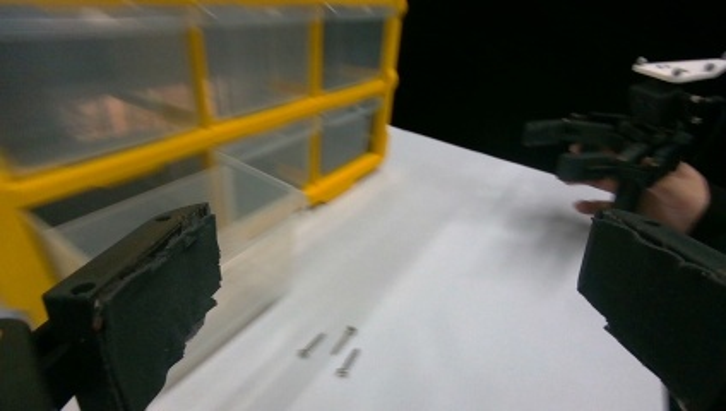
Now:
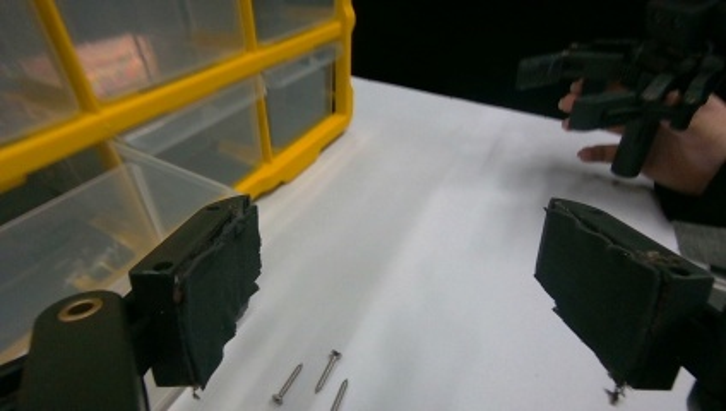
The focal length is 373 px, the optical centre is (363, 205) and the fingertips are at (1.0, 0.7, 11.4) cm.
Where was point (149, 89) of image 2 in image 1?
[240, 117]
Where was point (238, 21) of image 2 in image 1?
[307, 73]
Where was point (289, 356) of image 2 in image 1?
[313, 329]
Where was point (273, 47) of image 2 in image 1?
[329, 94]
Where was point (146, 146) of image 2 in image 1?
[233, 156]
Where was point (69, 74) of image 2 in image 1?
[197, 99]
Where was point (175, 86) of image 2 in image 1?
[256, 116]
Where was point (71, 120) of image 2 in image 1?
[190, 131]
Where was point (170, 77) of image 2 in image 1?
[254, 110]
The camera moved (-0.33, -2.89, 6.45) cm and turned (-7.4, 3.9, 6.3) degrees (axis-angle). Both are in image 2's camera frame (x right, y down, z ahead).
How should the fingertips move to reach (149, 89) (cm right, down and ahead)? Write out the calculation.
In image 1: (240, 117)
Lens distortion: small
Without the rotation = (240, 117) rotated by (7.4, -3.9, -6.3) degrees = (193, 78)
Disparity in x = 193 − 149 = 44 px
Pixels from centre = 193 − 363 = -170 px
Depth = (focal length × move right − pixels from centre × move ahead) / disparity = (373 × (-0.33) − (-170) × 6.45) / 44 = (-123.09 − (-1096.5)) / 44 = 973.41 / 44 = 22.1 cm
Right of the camera = (x − centre x) × depth / focal length = (149 − 363) × 22.1 / 373 = -12.7 cm
Down from the camera = (y − centre y) × depth / focal length = (89 − 205) × 22.1 / 373 = -6.9 cm
From the fingertips = (right, down, depth) − fingertips = (-12.7, -6.9, 22.1) − (1.0, 0.7, 11.4) = (-13.7, -7.6, 10.7) cm
If I closed now, would that point be between the fingertips? no
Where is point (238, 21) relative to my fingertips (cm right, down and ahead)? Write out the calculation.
In image 1: (307, 73)
Lens distortion: small
Without the rotation = (307, 73) rotated by (7.4, -3.9, -6.3) degrees = (259, 23)
Disparity in x = 259 − 238 = 21 px
Pixels from centre = 259 − 363 = -104 px
Depth = (focal length × move right − pixels from centre × move ahead) / disparity = (373 × (-0.33) − (-104) × 6.45) / 21 = (-123.09 − (-670.8)) / 21 = 547.71 / 21 = 26.1 cm
Right of the camera = (x − centre x) × depth / focal length = (238 − 363) × 26.1 / 373 = -8.7 cm
Down from the camera = (y − centre y) × depth / focal length = (21 − 205) × 26.1 / 373 = -12.9 cm
From the fingertips = (right, down, depth) − fingertips = (-8.7, -12.9, 26.1) − (1.0, 0.7, 11.4) = (-9.7, -13.6, 14.7) cm
If I closed now, would that point be between the fingertips? no
